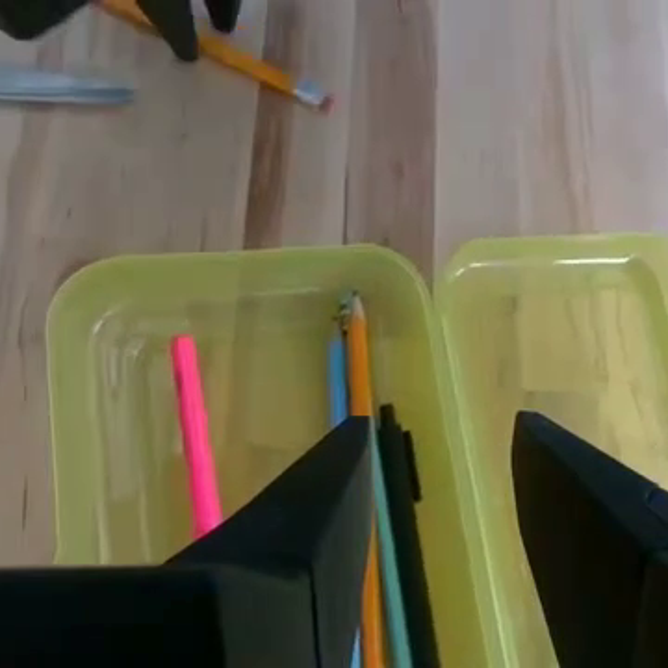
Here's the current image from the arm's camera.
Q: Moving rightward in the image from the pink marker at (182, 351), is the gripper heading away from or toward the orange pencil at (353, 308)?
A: toward
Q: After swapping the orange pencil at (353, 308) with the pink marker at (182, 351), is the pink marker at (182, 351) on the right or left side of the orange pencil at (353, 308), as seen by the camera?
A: right
